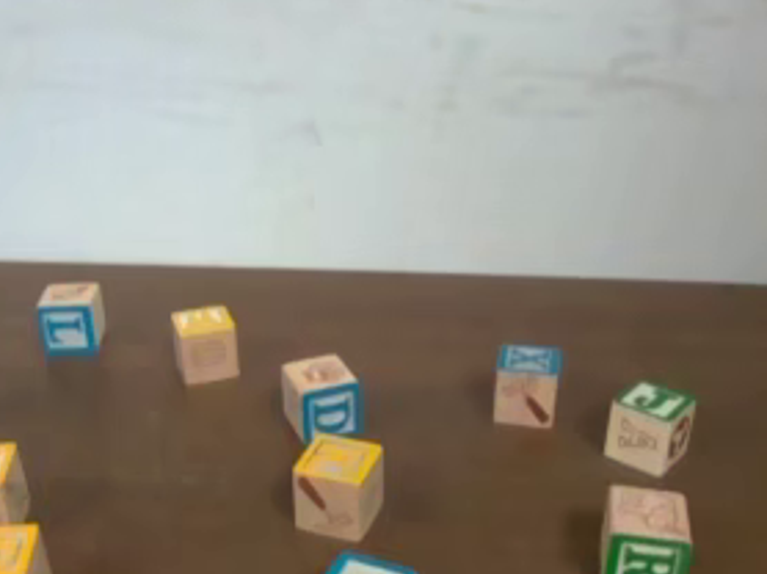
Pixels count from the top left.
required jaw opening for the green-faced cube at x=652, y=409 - 1.5 inches
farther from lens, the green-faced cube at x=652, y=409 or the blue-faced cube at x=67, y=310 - the blue-faced cube
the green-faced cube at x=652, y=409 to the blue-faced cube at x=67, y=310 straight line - 12.8 inches
